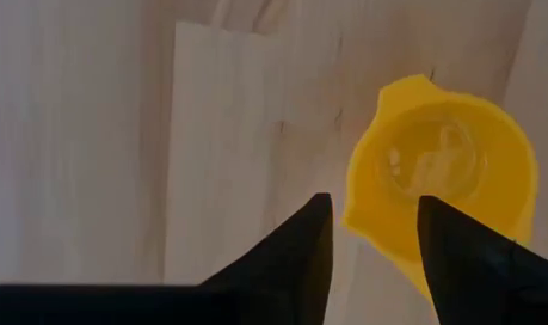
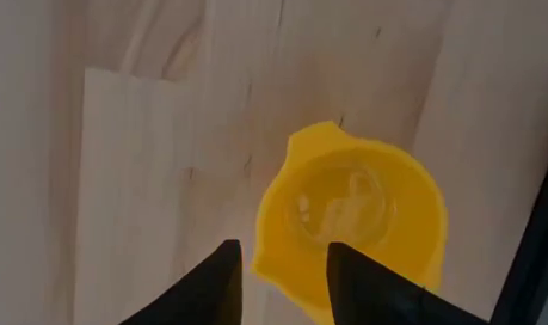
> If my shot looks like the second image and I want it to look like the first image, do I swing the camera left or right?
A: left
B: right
A: left
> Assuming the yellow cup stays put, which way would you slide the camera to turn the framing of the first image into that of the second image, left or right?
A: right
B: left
A: right
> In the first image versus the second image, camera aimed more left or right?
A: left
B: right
A: left
